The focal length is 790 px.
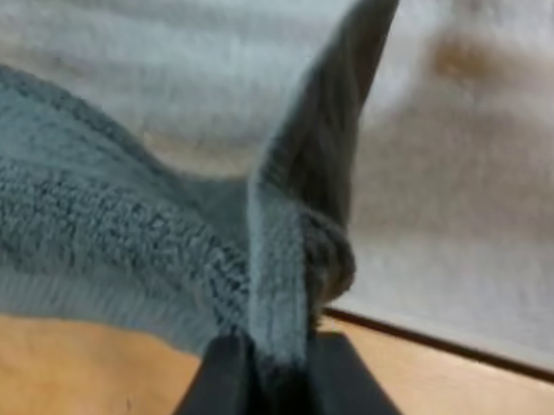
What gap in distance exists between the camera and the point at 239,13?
17.36 inches

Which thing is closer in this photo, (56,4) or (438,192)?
(438,192)

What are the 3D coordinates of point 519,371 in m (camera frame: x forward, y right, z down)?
(0.375, 0.111, 0.076)

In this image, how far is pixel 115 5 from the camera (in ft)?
1.564

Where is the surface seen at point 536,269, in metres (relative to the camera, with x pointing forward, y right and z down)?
(0.373, 0.118, 0.028)

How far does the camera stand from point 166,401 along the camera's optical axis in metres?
0.455

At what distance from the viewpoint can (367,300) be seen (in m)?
0.406

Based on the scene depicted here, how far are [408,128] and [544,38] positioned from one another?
7.3cm

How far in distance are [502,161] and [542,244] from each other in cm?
4.3

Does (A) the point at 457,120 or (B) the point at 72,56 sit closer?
(A) the point at 457,120

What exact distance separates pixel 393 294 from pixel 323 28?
0.143 metres

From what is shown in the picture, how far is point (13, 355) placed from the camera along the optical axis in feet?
1.660

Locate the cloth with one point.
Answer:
(345, 86)

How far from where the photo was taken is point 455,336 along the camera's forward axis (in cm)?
38.7

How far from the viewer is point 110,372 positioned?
0.473m

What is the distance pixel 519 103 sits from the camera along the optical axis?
37.7 centimetres

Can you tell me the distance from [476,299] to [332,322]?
0.242 feet
